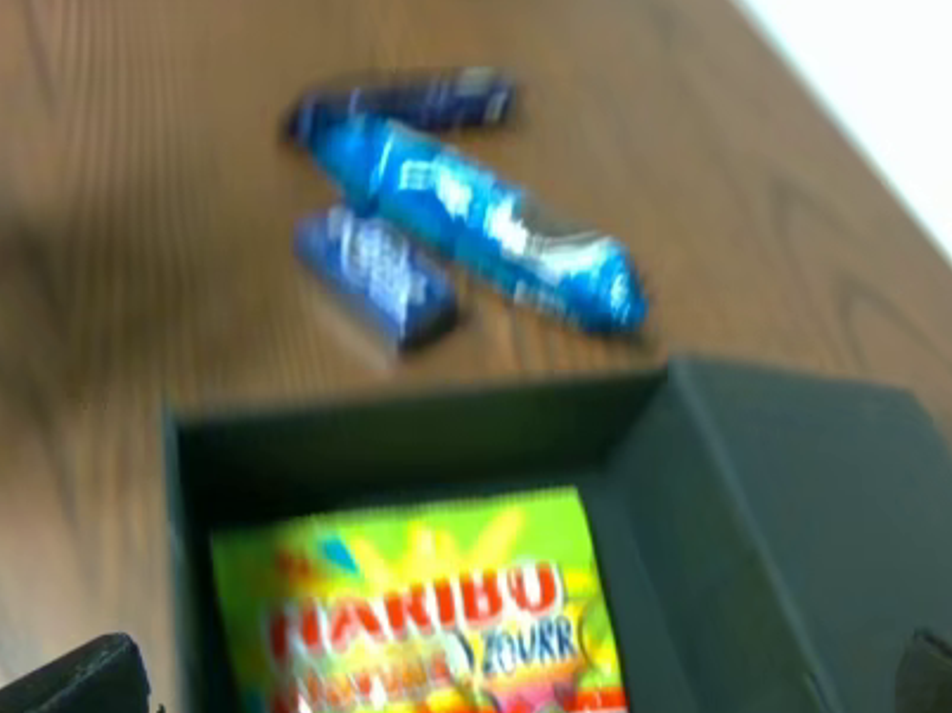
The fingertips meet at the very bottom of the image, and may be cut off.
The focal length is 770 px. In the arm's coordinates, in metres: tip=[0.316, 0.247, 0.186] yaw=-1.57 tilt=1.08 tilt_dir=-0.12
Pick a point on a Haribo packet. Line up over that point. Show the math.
Haribo packet: at (417, 619)
Where the gripper would land: below the picture
Gap right in the picture ≈ 0.005 m
Gap up in the picture ≈ 0.077 m
Picture right, in the arm's axes = (cos(yaw), sin(yaw)) = (cos(-1.57), sin(-1.57)) = (0.001, -1.000)
Picture up, in the arm's axes = (-sin(yaw), cos(yaw)) = (1.000, 0.001)
Move = gap right * picture right + gap up * picture up = 0.005 * (0.001, -1.000) + 0.077 * (1.000, 0.001) = (0.077, -0.005) m
New position = tip + move = (0.316, 0.247) + (0.077, -0.005) = (0.393, 0.242) m
Length of the move = sqrt(0.077^2 + (-0.005)^2) = 0.077 m
Lined up to begin with (within 0.02 m)? 0.077 >= 0.02, so no
